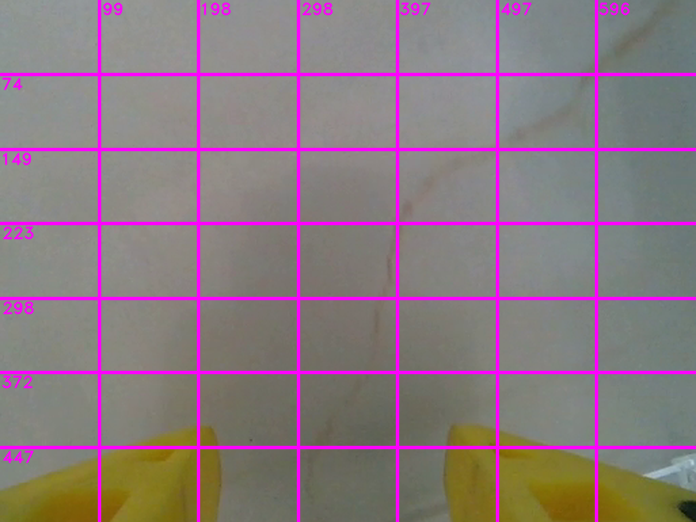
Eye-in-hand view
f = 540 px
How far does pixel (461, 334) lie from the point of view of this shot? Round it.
11 cm

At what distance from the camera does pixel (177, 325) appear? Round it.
11 cm

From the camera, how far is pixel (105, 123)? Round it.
10 cm

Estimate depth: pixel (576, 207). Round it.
11 cm

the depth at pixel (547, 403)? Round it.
11 cm

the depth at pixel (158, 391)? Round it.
11 cm

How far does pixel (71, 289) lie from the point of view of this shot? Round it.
11 cm

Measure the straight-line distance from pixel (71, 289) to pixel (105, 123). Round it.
3 cm

